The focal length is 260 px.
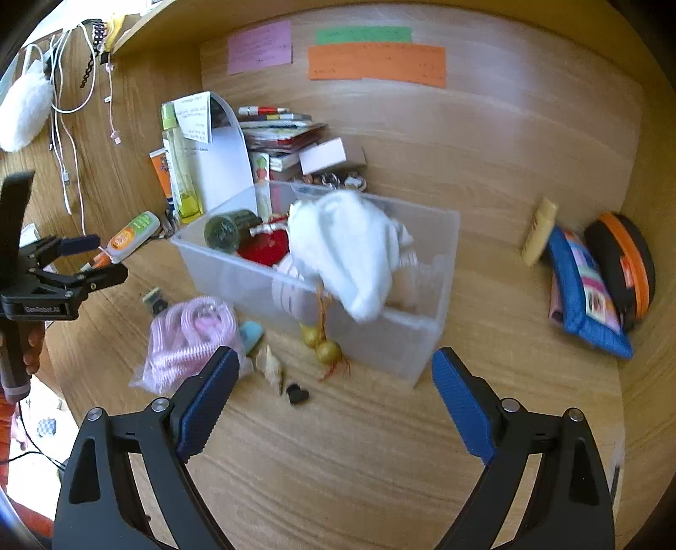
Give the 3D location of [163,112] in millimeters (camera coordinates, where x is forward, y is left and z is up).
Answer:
(275, 263, 260)

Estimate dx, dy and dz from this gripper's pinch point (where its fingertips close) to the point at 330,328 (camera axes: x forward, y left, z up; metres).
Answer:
(0.066, 0.004, 0.001)

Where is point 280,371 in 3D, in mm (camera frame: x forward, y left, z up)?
(199, 43, -74)

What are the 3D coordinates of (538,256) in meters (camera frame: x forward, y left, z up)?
(0.282, -0.287, 0.034)

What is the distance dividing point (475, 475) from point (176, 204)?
1.802 feet

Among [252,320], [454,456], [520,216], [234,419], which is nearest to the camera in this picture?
[454,456]

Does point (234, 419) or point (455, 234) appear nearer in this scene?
point (234, 419)

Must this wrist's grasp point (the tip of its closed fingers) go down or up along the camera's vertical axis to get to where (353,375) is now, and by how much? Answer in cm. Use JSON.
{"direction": "down", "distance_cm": 4.0}

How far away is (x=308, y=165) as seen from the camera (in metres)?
0.345

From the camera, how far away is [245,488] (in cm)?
12.9

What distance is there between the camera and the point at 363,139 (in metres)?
0.357

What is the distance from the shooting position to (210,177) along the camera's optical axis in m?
0.372

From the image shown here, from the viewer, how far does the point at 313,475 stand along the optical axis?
13.9cm

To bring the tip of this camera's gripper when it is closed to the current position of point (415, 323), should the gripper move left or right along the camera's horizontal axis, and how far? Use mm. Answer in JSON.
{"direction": "right", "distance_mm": 46}

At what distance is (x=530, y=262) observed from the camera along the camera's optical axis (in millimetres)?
297

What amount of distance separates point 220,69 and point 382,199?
1.428ft

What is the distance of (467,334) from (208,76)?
0.629 m

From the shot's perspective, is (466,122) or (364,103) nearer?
(466,122)

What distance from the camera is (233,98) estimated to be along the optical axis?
390 mm

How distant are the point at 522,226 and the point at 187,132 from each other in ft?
1.717

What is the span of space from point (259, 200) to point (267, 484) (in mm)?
342

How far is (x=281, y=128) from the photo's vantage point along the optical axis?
320 mm

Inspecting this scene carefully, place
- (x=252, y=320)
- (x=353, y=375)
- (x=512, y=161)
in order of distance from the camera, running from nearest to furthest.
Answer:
(x=353, y=375)
(x=252, y=320)
(x=512, y=161)

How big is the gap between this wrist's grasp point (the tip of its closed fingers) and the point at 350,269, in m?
0.049

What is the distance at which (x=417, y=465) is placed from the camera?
14.1cm

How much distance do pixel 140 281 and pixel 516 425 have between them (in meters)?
0.404

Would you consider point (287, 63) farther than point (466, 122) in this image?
Yes
